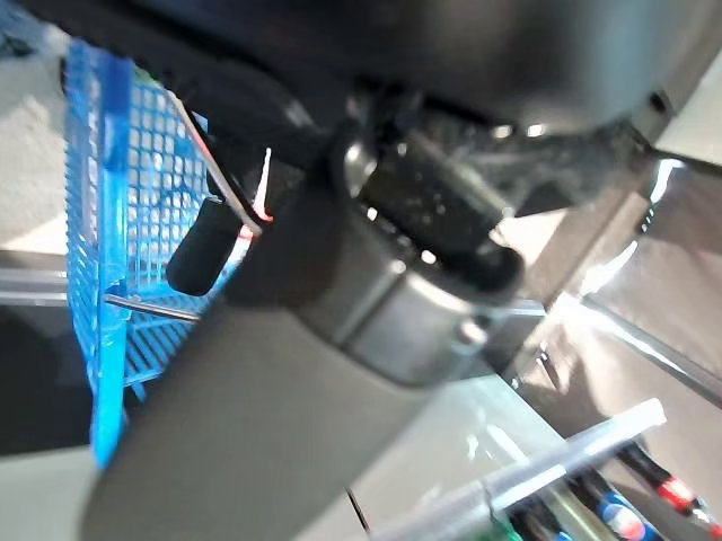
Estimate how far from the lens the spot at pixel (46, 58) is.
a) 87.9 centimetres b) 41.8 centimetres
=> b
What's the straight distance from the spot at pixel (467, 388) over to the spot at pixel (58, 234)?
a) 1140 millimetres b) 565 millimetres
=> a
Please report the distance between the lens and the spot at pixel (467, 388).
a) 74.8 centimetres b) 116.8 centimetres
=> b
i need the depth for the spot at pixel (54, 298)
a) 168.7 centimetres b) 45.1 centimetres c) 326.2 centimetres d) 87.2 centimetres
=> b
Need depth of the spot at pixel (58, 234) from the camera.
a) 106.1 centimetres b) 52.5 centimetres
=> b
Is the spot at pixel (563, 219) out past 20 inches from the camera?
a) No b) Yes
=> b
